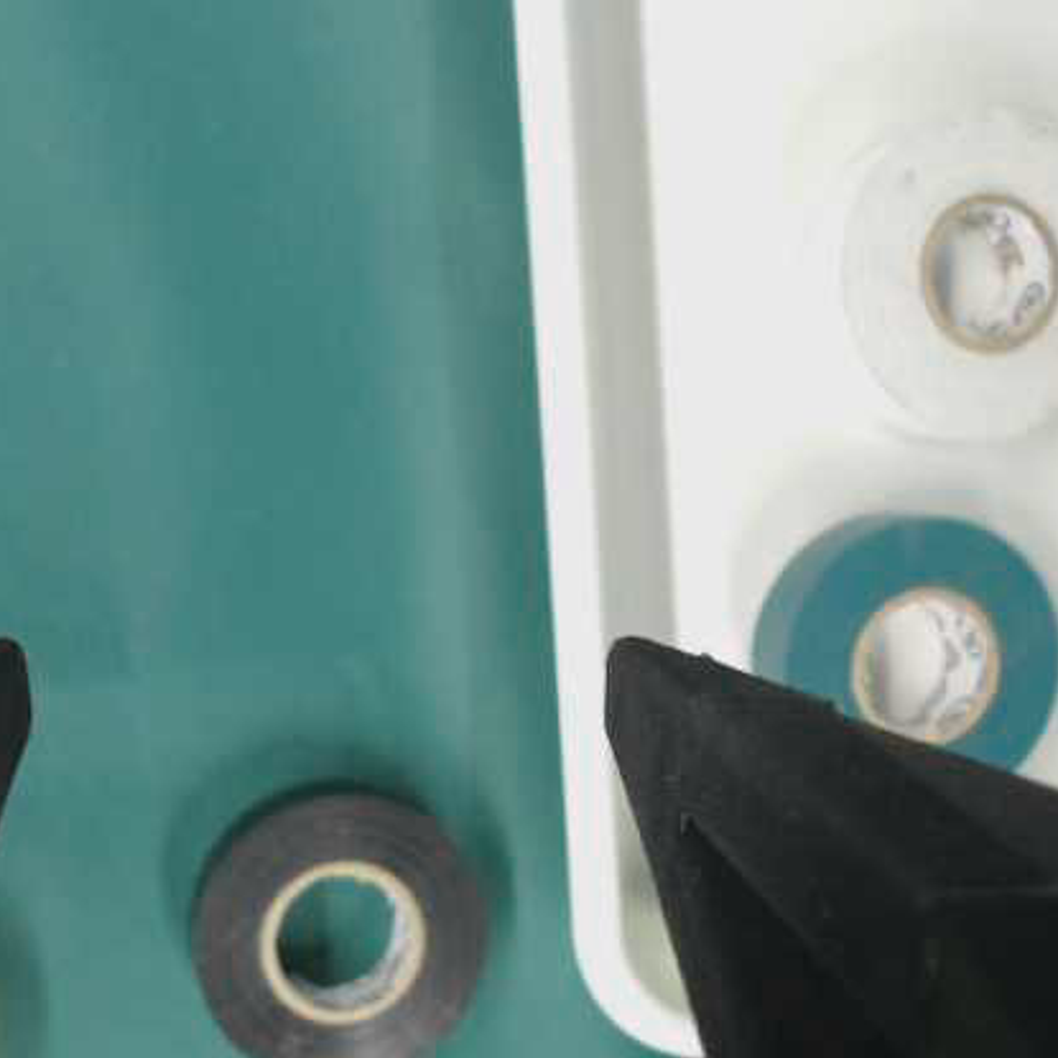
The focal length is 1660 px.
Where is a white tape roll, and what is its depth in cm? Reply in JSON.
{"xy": [985, 243], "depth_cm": 39.4}
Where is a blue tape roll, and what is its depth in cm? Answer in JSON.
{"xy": [868, 562], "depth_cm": 38.0}
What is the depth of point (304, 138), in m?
0.37
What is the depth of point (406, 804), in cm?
38.3
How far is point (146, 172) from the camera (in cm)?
36.1
